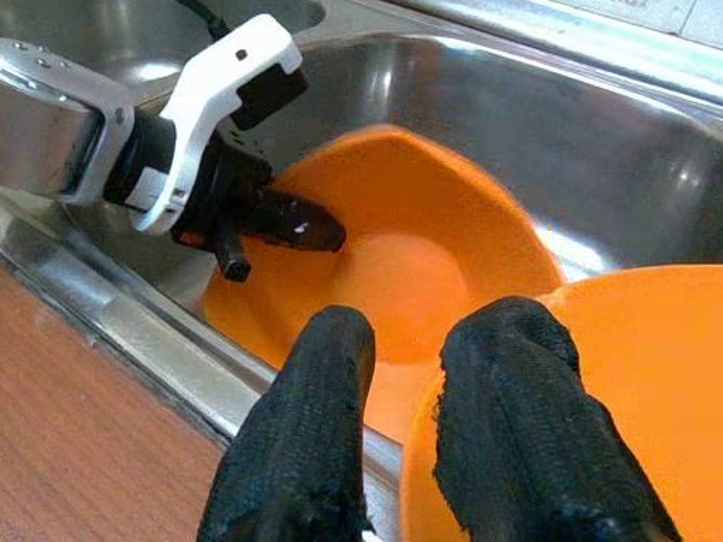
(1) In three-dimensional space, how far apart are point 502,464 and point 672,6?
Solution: ~513mm
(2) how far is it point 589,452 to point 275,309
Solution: ~291mm
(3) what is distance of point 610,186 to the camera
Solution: ~457mm
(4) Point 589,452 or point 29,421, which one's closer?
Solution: Point 589,452
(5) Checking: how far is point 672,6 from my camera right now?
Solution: ~458mm
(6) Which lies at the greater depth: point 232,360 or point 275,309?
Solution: Point 275,309
